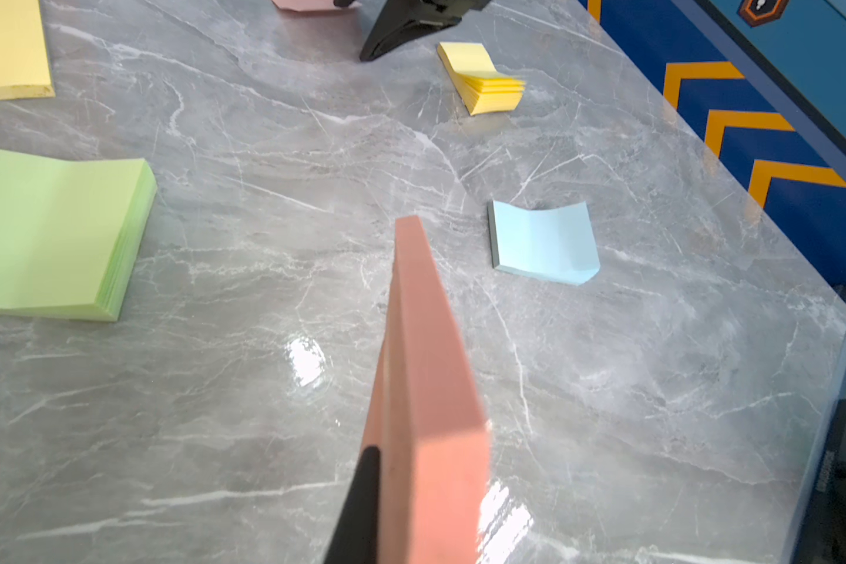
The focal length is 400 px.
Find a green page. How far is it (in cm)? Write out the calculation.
Location: (23, 246)
Opposite edges: (17, 312), (29, 155)
Apparent size = √((29 - 17)² + (312 - 155)²) = 157 px
Real size ≈ 7.9 cm
Depth = focal length · real size / apparent size = 400 · 7.9 / 157 = 20.1 cm
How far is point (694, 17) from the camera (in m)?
0.517
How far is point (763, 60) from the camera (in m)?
0.481
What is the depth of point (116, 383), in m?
0.183
